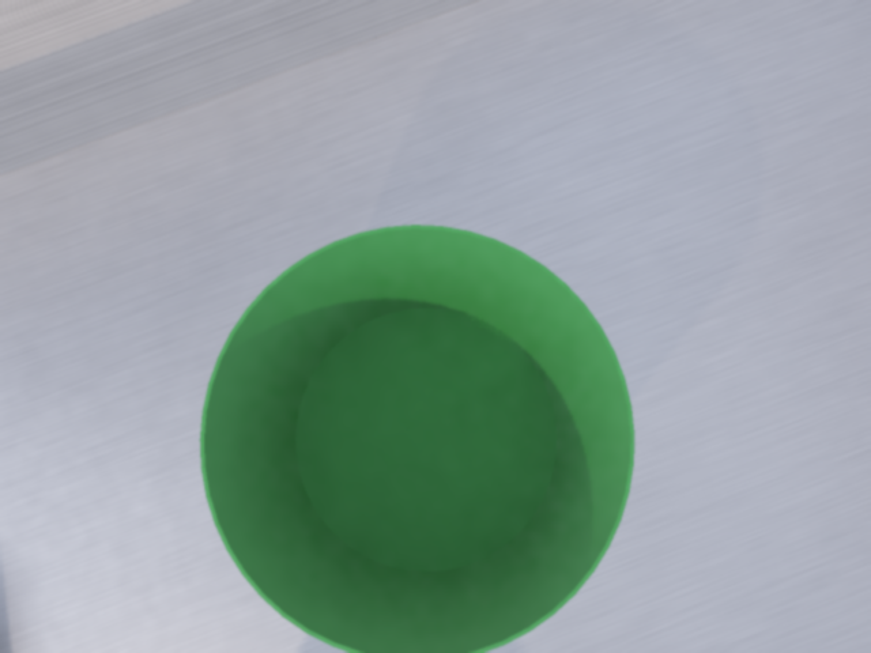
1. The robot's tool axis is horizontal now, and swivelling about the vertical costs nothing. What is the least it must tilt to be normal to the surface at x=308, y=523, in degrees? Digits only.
8
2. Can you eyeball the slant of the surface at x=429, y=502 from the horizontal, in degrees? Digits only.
0
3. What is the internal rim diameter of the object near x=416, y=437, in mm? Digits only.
136
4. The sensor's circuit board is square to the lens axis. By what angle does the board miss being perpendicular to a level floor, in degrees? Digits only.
83
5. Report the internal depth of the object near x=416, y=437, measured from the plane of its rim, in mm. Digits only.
97
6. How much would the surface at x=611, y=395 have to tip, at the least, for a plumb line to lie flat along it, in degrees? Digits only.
6
